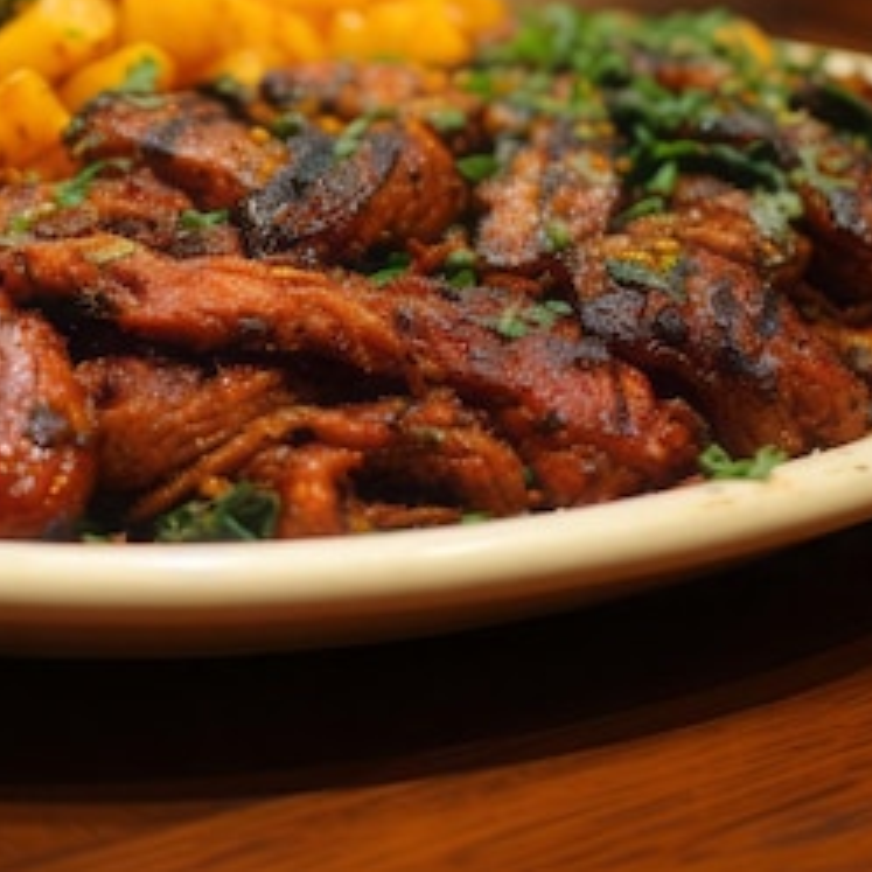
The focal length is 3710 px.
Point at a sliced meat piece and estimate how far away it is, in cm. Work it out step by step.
Location: (397, 344)
Edges: (26, 246), (698, 436)
Size in the image = √((698 - 26)² + (436 - 246)²) = 698 px
Actual size ≈ 11.9 cm
Depth = focal length · actual size / size in the image = 3710 · 11.9 / 698 = 63.3 cm
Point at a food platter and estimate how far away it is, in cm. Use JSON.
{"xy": [260, 579], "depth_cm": 57.4}
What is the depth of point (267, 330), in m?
0.627
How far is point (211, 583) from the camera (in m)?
0.574
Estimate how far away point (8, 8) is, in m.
0.767
